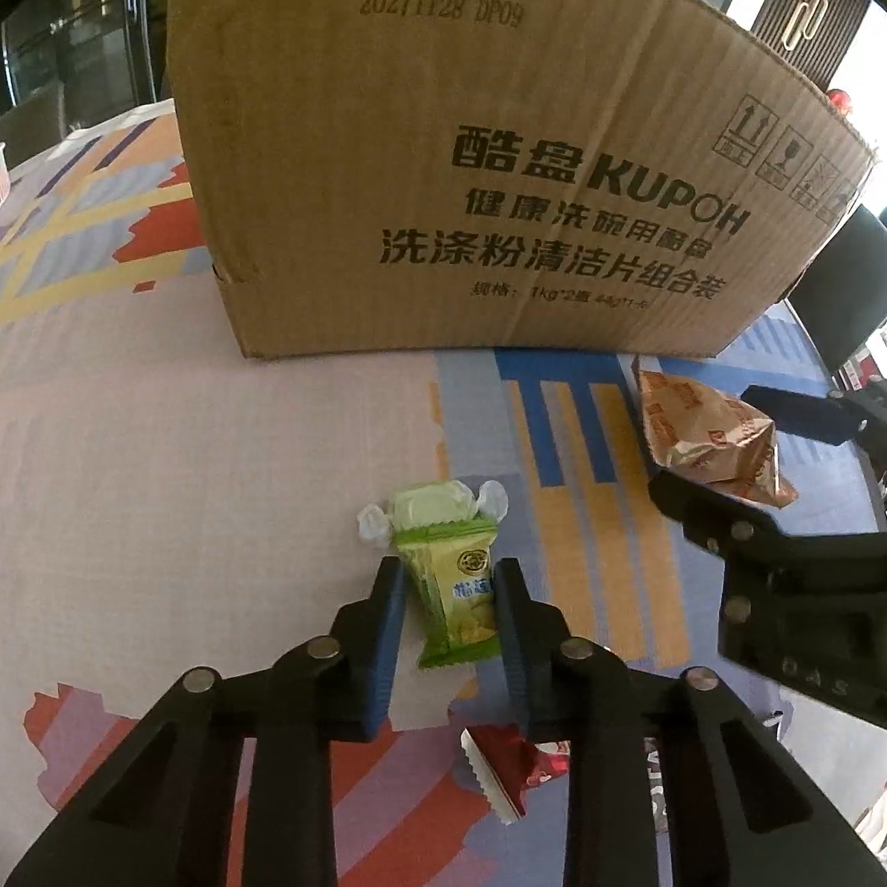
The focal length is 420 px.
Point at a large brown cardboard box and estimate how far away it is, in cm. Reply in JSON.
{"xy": [406, 174], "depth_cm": 8.5}
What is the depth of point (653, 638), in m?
0.131
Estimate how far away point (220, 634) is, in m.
0.110
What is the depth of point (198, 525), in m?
0.122
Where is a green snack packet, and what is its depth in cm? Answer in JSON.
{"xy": [447, 559], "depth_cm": 12.0}
